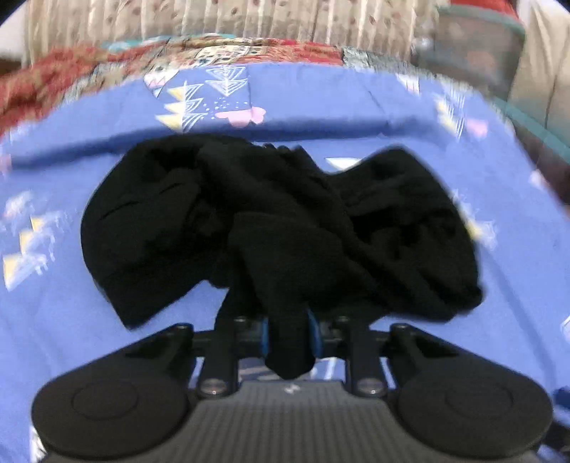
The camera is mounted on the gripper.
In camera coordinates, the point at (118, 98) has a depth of 39 cm.
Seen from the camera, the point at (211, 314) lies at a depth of 20 cm.
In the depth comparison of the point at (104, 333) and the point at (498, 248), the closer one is the point at (104, 333).
